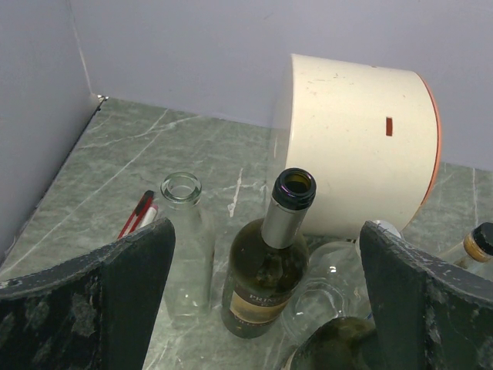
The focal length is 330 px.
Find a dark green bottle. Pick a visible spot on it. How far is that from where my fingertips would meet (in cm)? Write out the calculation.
Where the fingertips would meet: pixel (265, 226), depth: about 14.9 cm
Dark green bottle: pixel (267, 258), depth: about 28.1 cm
Forward = object depth - fingertip depth = 28.1 - 14.9 = 13.2 cm
Right of the fingertips: about -0.4 cm
Down from the fingertips: about 4.3 cm
Distance = sqrt(forward^2 + right^2 + down^2) = sqrt(13.2^2 + (-0.4)^2 + 4.3^2) = 13.9 cm
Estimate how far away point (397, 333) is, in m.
0.102
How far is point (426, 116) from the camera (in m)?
0.372
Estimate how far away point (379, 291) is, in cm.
12.0
